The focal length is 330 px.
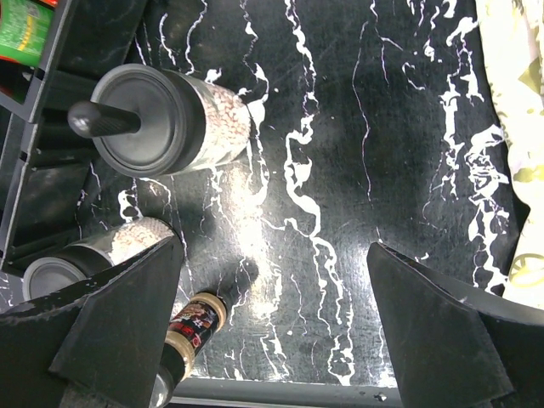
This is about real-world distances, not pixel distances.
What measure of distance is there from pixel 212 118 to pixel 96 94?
0.210ft

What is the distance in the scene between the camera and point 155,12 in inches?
10.92

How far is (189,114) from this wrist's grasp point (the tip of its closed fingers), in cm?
8.8

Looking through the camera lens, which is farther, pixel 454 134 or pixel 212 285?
pixel 212 285

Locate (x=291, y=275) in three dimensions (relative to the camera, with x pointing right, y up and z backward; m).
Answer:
(0.014, -0.060, -0.296)

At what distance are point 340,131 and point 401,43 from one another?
0.074 m

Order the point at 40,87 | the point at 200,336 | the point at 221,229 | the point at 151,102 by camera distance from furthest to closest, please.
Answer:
1. the point at 221,229
2. the point at 200,336
3. the point at 40,87
4. the point at 151,102

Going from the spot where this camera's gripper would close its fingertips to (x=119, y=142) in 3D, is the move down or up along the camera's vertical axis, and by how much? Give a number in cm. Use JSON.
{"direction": "up", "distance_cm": 5.6}

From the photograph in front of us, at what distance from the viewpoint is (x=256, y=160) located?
28.2 cm

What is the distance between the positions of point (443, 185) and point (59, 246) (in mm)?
350

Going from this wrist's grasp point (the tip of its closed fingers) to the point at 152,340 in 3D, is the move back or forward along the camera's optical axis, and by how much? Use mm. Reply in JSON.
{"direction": "back", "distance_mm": 33}

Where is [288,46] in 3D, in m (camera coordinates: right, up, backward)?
(0.010, 0.125, -0.257)

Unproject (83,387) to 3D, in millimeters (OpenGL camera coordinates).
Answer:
(-45, -42, -76)

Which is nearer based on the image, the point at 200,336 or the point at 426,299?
the point at 426,299

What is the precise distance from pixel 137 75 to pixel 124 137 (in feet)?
0.111

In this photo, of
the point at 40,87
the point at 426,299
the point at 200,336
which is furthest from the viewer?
the point at 200,336

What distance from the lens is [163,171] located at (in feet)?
0.607

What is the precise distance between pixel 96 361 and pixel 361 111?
0.233 meters

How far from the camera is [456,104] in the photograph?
0.236 meters

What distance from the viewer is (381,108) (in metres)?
0.250

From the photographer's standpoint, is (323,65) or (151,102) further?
(323,65)

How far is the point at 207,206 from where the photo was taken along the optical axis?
302 mm

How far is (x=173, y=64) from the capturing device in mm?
282

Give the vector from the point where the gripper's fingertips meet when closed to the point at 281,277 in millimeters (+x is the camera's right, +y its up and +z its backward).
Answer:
(7, -43, -149)

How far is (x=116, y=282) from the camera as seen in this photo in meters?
0.095

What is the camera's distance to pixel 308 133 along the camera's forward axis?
0.266 m

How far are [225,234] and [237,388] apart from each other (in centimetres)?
16.7
